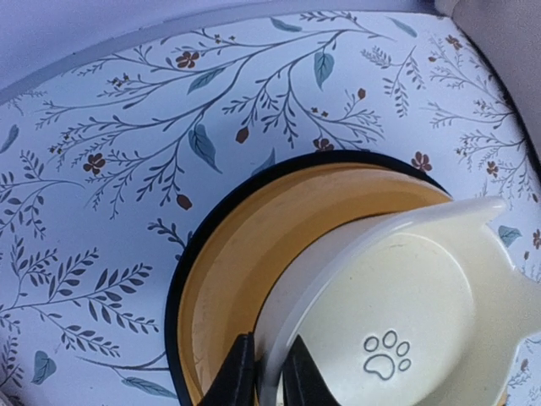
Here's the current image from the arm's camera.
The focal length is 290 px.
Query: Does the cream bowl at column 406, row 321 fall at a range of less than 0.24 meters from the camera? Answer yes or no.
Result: Yes.
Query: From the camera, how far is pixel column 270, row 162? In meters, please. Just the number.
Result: 0.166
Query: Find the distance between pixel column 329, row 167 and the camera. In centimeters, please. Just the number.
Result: 16.5
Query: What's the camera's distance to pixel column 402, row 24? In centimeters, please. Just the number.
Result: 20.2
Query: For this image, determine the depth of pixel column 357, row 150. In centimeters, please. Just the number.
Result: 17.2
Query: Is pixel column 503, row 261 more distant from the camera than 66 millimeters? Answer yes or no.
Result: Yes.
